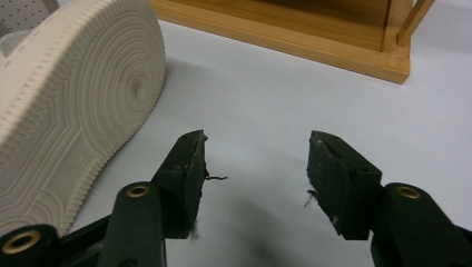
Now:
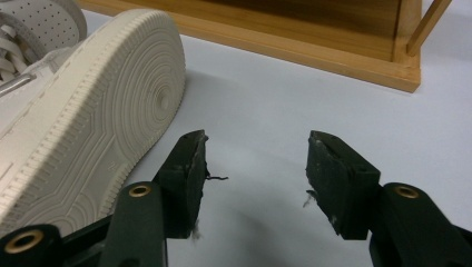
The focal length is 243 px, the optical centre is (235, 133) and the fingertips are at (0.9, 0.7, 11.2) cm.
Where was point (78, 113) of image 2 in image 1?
[33, 103]
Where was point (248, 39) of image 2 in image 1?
[233, 26]
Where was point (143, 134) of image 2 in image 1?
[116, 126]
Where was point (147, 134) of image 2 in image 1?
[121, 126]
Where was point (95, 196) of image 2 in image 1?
[60, 193]
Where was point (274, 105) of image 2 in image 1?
[261, 96]
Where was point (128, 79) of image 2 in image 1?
[95, 66]
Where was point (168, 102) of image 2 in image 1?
[145, 93]
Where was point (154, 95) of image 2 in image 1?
[128, 84]
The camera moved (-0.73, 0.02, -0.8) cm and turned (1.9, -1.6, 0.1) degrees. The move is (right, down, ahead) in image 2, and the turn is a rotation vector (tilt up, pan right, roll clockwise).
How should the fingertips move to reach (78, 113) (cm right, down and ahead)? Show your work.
Same point in image 1: (33, 103)
Lens distortion: small
Corrected for the turn = (33, 103) rotated by (-1.9, 1.6, -0.1) degrees = (45, 112)
Parallax in x = 45 - 78 = -33 px
Pixels from centre = 45 - 235 = -190 px
Depth = (focal length * move right - pixels from centre * move ahead) / parallax = (243 * (-0.73) - (-190) * (-0.8)) / (-33) = (-177.39 - 152) / (-33) = -329.39 / (-33) = 10.0 cm
Right of the camera = (x - centre x) * depth / focal length = (78 - 235) * 10.0 / 243 = -6.5 cm
Down from the camera = (y - centre y) * depth / focal length = (113 - 133) * 10.0 / 243 = -0.8 cm
From the fingertips = (right, down, depth) - fingertips = (-6.5, -0.8, 10.0) - (0.9, 0.7, 11.2) = (-7.4, -1.5, -1.2) cm
If I closed now, would that point be between the fingertips? no
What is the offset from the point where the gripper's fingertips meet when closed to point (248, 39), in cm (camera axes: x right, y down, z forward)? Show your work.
Same point in image 1: (233, 26)
Lens distortion: small
Corrected for the turn = (233, 26) rotated by (-1.9, 1.6, -0.1) degrees = (240, 35)
Parallax in x = 240 - 248 = -8 px, too small to triangulate
Depth by eye ~ 22.4 cm
Right of the camera = (x - centre x) * depth / focal length = (248 - 235) * 22.4 / 243 = 1.2 cm
Down from the camera = (y - centre y) * depth / focal length = (39 - 133) * 22.4 / 243 = -8.7 cm
From the fingertips = (right, down, depth) - fingertips = (1.2, -8.7, 22.4) - (0.9, 0.7, 11.2) = (0.3, -9.4, 11.2) cm
If I closed now, would that point be between the fingertips? no
